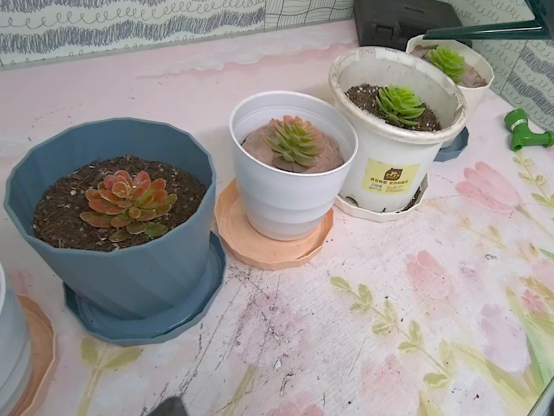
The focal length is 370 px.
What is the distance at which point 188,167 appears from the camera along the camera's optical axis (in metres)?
0.38

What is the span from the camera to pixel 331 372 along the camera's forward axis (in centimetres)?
36.2

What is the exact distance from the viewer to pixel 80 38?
651 millimetres

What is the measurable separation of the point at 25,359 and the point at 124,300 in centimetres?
6.6

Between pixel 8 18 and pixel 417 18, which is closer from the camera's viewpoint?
pixel 8 18

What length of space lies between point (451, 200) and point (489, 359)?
0.22 metres

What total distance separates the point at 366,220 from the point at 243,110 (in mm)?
197

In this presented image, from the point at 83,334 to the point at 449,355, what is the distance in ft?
1.14

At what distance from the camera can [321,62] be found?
2.326ft

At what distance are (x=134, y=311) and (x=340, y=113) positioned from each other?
0.860 feet

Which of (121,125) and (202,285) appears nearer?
(121,125)

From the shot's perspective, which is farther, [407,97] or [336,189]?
[407,97]

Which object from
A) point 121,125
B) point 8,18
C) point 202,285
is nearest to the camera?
point 121,125

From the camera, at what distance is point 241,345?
37.7 cm

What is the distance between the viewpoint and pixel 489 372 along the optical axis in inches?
14.18

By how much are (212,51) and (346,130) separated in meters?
0.38

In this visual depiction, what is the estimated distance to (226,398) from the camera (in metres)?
0.35

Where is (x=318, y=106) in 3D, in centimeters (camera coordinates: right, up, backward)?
(4.9, 10.8, -42.5)

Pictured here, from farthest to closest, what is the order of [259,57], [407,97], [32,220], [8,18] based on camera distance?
[259,57], [8,18], [407,97], [32,220]

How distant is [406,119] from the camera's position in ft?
1.41

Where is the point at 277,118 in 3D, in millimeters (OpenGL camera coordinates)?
(4, 97, -442)

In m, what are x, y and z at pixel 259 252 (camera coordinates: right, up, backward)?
(-0.015, -0.045, -0.433)

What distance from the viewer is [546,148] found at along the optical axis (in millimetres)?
609
